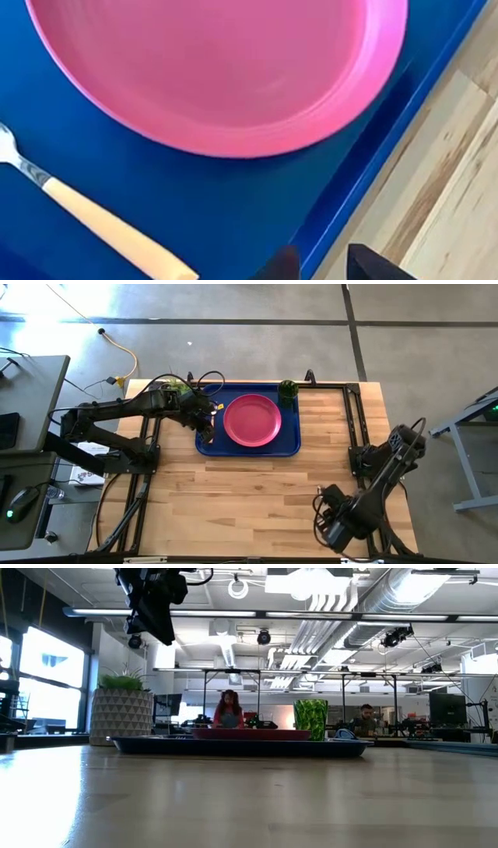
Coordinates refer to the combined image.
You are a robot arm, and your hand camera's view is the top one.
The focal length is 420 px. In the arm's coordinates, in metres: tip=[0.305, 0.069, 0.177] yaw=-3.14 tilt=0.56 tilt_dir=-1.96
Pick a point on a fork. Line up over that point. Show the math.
Fork: at (42, 182)
Spot straight below the gripper: (243, 263)
Error right in the picture ≈ -0.128 m
Error up in the picture ≈ 0.049 m
Picture right, in the arm's axes = (cos(yaw), sin(yaw)) = (cos(-3.14), sin(-3.14)) = (-1.000, -0.002)
Picture up, in the arm's axes = (-sin(yaw), cos(yaw)) = (0.002, -1.000)
Move = error right × picture right + error up × picture up = -0.128 × (-1.000, -0.002) + 0.049 × (0.002, -1.000) = (0.128, -0.049) m
Target = tip + move = (0.305, 0.069) + (0.128, -0.049) = (0.433, 0.020) m
Length of the move = √(0.128² + (-0.049)²) = 0.137 m
Already lined up (within 0.02 m)? 0.137 ≥ 0.02, so no
